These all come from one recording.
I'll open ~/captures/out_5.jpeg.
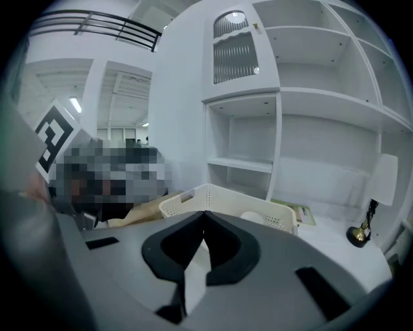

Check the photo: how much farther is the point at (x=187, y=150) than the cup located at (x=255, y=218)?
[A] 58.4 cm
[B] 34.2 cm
[A] 58.4 cm
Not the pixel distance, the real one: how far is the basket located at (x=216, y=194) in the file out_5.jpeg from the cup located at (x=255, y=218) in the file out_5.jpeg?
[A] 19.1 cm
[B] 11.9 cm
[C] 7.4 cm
[A] 19.1 cm
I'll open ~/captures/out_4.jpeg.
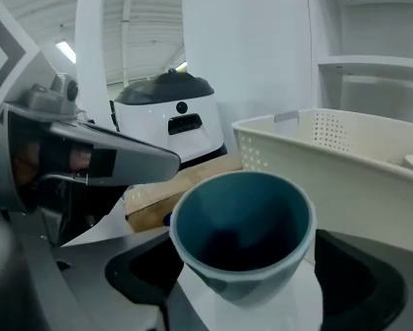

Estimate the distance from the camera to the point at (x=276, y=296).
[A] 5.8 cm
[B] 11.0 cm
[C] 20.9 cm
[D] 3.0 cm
[B] 11.0 cm
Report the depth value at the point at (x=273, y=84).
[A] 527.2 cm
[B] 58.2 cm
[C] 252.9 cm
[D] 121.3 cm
[B] 58.2 cm
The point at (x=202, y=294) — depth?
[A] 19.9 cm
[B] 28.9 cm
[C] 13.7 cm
[C] 13.7 cm
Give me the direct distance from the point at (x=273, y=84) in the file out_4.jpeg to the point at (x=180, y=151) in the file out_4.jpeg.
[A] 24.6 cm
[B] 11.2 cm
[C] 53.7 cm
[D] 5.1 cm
[C] 53.7 cm
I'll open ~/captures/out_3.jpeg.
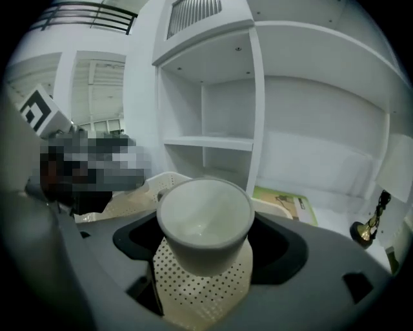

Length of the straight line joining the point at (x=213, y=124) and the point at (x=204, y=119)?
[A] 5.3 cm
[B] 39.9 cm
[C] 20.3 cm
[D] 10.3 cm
[A] 5.3 cm
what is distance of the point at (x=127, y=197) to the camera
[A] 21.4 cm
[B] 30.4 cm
[A] 21.4 cm
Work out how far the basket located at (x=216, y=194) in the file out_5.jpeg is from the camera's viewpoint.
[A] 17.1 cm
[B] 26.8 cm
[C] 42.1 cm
[C] 42.1 cm
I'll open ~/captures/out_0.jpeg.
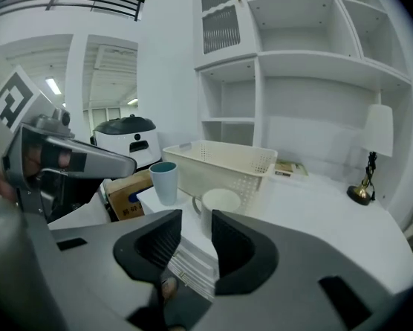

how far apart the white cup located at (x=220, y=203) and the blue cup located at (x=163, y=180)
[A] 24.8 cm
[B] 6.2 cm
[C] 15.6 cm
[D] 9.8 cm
[C] 15.6 cm
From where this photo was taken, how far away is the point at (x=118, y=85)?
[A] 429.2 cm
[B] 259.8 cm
[B] 259.8 cm
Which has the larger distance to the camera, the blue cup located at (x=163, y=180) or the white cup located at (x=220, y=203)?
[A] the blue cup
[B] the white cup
[A] the blue cup
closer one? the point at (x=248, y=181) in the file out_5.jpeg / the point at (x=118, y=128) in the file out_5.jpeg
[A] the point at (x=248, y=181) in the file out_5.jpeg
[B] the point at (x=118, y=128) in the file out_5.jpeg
[A] the point at (x=248, y=181) in the file out_5.jpeg
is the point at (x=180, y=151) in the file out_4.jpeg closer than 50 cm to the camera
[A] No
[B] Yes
[A] No
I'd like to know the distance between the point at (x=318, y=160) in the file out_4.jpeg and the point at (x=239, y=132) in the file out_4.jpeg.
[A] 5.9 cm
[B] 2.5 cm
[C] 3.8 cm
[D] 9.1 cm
[D] 9.1 cm
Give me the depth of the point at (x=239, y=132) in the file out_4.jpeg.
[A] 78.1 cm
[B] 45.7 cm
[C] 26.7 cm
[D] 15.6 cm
[D] 15.6 cm
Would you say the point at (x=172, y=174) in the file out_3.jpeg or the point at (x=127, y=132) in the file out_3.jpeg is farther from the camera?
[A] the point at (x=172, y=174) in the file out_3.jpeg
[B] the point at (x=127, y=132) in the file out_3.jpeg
[B] the point at (x=127, y=132) in the file out_3.jpeg
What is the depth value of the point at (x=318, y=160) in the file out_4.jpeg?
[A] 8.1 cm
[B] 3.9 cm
[A] 8.1 cm
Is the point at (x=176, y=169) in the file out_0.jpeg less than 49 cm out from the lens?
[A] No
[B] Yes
[B] Yes
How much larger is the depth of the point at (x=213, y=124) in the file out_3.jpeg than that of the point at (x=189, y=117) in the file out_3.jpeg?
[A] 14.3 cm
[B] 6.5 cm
[B] 6.5 cm
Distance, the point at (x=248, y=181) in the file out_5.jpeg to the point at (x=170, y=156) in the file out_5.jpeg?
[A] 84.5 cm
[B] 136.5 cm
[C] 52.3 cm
[A] 84.5 cm
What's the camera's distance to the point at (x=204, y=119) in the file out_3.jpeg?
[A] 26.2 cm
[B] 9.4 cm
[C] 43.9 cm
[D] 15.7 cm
[C] 43.9 cm
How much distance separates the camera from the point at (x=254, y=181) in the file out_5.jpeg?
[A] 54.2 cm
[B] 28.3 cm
[A] 54.2 cm
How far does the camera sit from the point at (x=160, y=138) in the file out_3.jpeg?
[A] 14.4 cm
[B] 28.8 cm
[B] 28.8 cm
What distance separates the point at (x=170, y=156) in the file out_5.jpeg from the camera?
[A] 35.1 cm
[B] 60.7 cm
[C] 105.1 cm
[C] 105.1 cm
